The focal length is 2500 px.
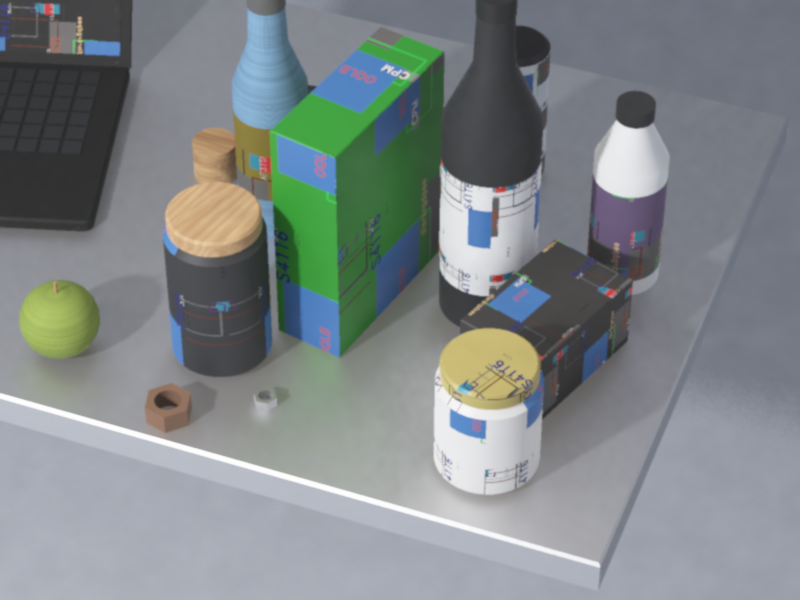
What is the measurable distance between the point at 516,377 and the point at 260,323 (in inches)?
9.00

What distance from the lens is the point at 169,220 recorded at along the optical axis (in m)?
1.848

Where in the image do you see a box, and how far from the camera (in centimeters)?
[561,315], 188.1 centimeters

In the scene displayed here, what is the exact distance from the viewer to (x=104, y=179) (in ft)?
6.860

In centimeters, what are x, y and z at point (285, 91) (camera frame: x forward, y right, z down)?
(194.9, -8.9, -16.2)

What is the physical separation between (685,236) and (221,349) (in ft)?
1.336

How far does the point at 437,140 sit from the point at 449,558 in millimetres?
862

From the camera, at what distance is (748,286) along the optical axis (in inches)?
119.00

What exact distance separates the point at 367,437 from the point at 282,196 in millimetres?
192

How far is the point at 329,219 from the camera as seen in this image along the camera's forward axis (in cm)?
184.9

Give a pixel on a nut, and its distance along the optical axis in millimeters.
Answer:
[265, 403], 1895 millimeters

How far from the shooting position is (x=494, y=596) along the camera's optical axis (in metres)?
2.669

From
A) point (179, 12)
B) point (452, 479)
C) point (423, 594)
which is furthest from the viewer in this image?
point (423, 594)

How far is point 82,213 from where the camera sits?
2.049 meters

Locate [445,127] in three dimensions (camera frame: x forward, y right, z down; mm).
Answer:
(1853, 34, -128)

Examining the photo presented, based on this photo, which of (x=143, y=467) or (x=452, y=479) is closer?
(x=452, y=479)

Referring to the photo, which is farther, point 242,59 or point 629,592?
point 629,592

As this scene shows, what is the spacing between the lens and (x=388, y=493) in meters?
1.840

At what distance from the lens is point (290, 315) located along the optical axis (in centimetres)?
194.4
